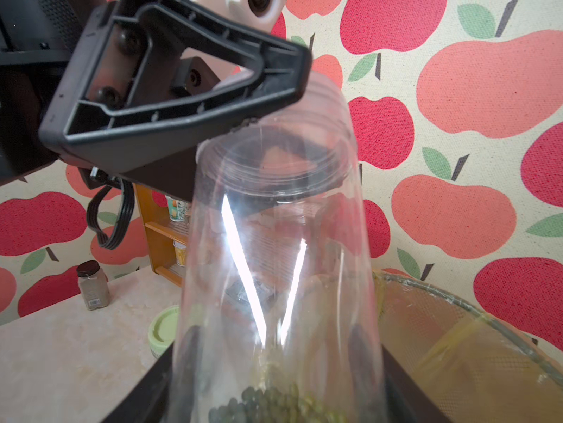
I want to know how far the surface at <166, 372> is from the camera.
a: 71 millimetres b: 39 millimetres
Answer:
a
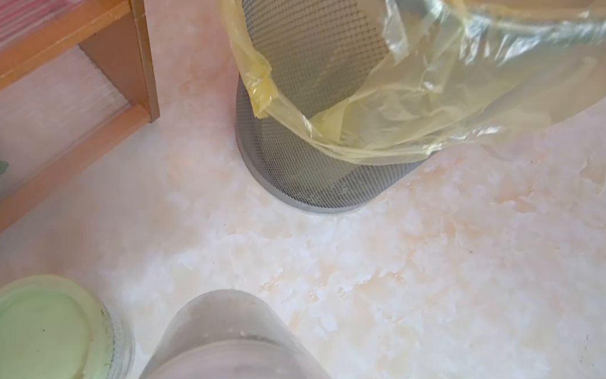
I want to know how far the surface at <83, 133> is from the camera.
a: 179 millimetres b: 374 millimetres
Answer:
b
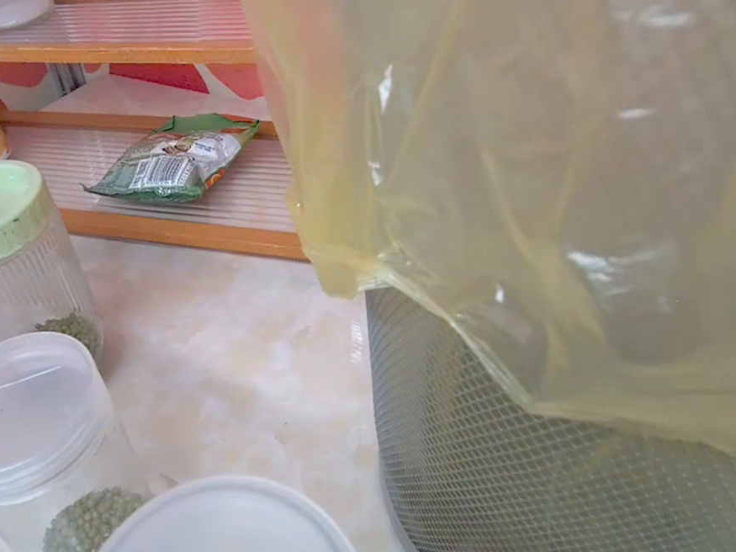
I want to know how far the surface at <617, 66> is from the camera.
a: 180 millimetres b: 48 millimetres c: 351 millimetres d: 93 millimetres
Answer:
d
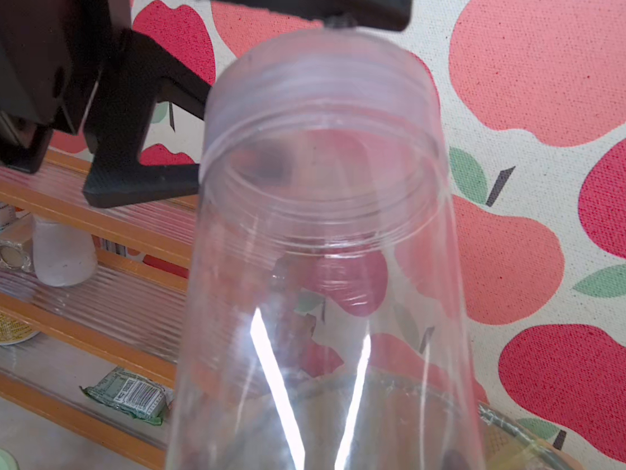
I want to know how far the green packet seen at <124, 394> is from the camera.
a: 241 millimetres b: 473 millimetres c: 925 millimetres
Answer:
b
